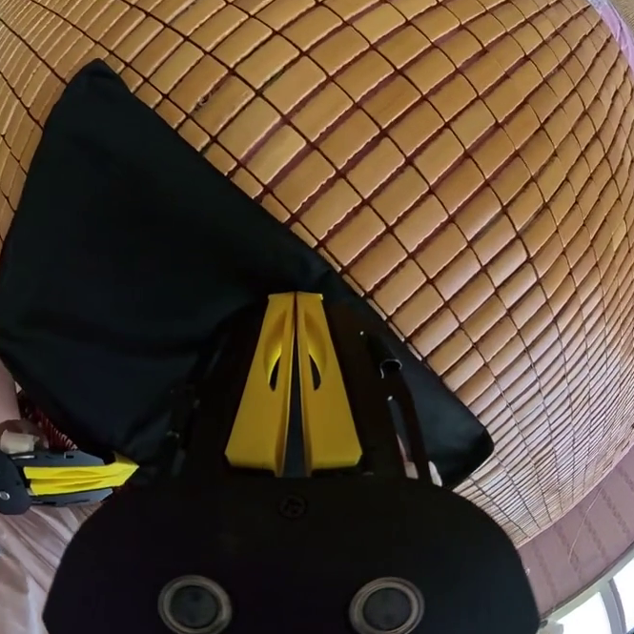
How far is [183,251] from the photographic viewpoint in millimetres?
134

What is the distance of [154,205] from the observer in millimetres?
122

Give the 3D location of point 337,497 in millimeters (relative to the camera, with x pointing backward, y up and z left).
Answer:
(-48, -36, -5)

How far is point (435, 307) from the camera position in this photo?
163mm

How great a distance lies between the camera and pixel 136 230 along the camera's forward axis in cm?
12.6

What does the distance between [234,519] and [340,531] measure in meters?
0.021

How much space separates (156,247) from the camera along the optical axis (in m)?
0.131

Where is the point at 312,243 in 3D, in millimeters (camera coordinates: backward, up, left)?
(-145, 40, 2)

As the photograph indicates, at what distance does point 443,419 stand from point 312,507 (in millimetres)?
183

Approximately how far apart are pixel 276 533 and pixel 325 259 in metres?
0.129

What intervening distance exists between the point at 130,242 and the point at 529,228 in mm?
253

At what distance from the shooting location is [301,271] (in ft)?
0.478

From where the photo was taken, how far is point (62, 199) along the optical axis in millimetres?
108

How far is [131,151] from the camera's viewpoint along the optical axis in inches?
4.22

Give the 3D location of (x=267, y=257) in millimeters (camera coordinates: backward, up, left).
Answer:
(-142, 32, 27)

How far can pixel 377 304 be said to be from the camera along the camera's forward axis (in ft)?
0.528
